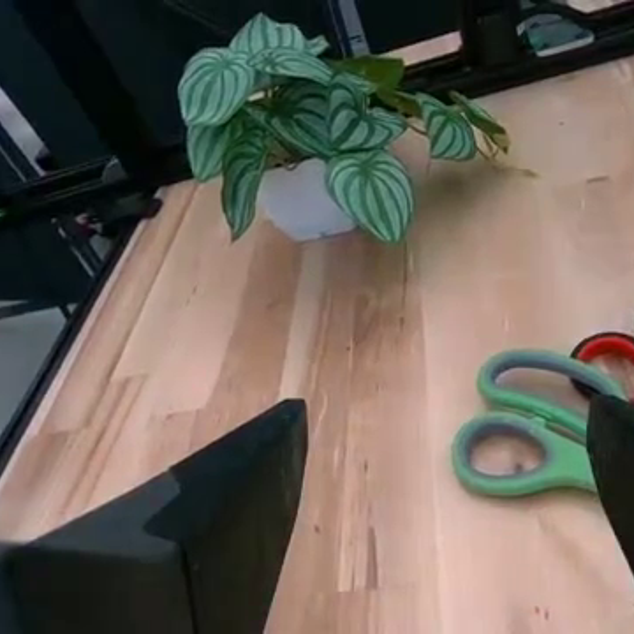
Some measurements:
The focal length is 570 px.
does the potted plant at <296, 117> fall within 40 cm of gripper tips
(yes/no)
Yes.

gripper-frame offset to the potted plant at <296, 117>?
Left by 6.9 cm; up by 5.1 cm; forward by 27.5 cm.

